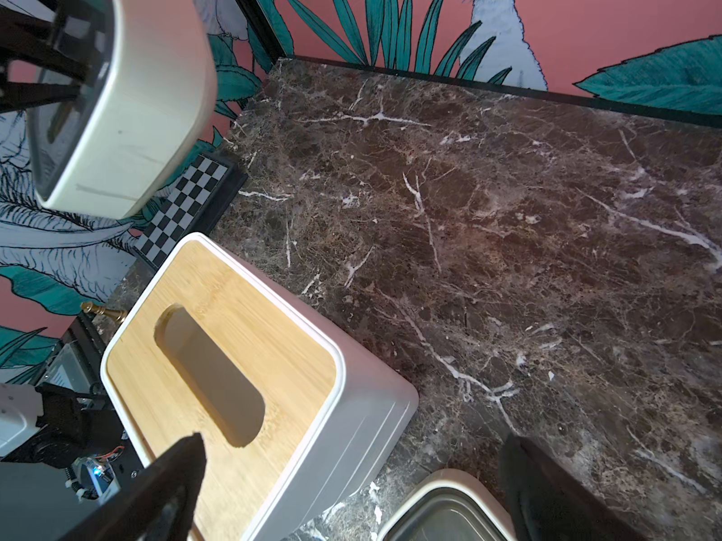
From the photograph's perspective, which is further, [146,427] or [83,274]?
[83,274]

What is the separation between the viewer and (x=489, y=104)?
474 mm

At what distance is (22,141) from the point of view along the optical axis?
48.7 centimetres

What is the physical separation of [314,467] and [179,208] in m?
0.590

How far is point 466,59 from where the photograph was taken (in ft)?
1.601

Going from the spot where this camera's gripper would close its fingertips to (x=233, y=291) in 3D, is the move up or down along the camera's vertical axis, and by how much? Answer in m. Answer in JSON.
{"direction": "up", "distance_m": 0.040}

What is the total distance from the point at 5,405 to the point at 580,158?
0.765 metres

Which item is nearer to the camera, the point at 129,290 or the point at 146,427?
the point at 146,427

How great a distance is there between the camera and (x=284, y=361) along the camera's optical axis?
168 millimetres

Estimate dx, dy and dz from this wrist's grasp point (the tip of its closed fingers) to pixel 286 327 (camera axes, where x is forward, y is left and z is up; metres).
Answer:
(0.081, 0.041, 0.022)

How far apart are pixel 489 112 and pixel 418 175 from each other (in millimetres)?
135

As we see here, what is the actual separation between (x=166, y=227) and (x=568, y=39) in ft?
2.291

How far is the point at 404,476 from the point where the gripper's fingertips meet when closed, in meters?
0.297

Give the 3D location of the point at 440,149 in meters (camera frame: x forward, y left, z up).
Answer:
(0.477, -0.121, 0.173)

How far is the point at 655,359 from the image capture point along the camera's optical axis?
0.998ft

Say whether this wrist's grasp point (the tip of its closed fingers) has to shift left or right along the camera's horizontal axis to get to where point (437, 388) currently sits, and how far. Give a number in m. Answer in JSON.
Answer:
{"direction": "right", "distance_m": 0.092}

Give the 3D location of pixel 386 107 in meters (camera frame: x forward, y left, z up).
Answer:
(0.549, -0.044, 0.271)

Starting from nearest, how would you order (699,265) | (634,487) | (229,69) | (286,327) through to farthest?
(286,327) → (634,487) → (699,265) → (229,69)

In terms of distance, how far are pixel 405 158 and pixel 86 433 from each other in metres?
0.620

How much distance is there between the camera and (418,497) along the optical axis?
0.268m

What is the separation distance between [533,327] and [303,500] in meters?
0.294

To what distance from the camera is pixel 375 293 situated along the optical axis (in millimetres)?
428

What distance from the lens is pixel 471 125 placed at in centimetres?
47.2

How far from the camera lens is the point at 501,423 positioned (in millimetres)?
326

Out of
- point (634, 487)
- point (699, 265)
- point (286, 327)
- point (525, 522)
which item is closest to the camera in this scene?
point (525, 522)

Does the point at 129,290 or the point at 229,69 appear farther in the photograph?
the point at 229,69

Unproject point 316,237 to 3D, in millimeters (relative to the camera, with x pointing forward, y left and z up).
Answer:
(499, 74, 50)
